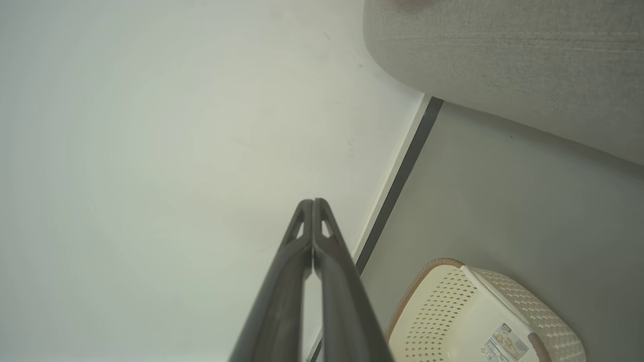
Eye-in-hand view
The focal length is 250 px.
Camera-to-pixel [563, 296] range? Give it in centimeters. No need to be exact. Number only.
36
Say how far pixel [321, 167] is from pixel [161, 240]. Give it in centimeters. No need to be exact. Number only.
45
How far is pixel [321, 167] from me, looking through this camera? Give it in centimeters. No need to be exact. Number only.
64
